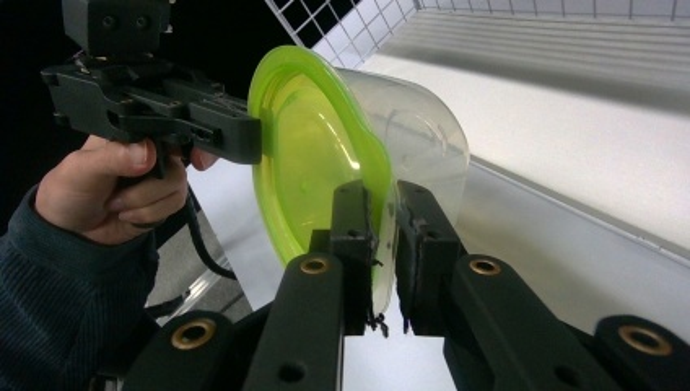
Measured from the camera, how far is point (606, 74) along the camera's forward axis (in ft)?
0.804

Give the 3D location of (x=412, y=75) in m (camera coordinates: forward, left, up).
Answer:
(0.366, -0.070, 0.123)

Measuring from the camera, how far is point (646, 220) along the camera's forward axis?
0.182 metres

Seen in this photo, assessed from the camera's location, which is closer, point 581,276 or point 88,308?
point 581,276

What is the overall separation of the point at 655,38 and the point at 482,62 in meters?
0.118

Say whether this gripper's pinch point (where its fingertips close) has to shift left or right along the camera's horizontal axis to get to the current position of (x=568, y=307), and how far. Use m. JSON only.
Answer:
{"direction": "right", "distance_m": 0.113}

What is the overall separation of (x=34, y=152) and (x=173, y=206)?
1018mm

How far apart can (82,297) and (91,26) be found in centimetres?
20.4

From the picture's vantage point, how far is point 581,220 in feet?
0.698

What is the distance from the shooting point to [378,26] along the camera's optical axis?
0.468 meters

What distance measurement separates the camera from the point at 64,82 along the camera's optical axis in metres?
0.187

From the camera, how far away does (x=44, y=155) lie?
0.968m

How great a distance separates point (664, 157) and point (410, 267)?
0.666 feet

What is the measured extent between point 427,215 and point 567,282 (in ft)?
0.530

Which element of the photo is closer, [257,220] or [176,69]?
[176,69]

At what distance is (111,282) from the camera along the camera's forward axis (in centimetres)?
28.5

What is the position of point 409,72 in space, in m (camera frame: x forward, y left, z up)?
(0.373, -0.068, 0.129)

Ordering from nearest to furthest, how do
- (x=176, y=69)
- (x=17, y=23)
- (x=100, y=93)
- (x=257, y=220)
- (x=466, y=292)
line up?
(x=466, y=292), (x=100, y=93), (x=176, y=69), (x=257, y=220), (x=17, y=23)

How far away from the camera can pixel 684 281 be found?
173 millimetres

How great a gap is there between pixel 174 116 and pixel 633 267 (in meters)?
0.254

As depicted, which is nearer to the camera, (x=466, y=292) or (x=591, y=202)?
(x=466, y=292)

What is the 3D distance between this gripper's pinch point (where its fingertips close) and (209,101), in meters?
0.127

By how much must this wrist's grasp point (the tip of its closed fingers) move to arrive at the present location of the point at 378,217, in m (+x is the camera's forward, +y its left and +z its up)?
(-0.011, -0.001, 0.000)

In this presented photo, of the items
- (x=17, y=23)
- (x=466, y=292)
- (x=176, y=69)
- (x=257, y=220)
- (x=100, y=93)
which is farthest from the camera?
(x=17, y=23)

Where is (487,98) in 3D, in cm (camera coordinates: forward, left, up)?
(29.2, -11.8, 8.0)

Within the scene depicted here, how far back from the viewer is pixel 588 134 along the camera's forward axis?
0.743 feet

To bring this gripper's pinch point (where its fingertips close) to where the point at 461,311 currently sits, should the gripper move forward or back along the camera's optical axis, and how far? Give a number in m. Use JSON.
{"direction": "back", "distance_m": 0.046}
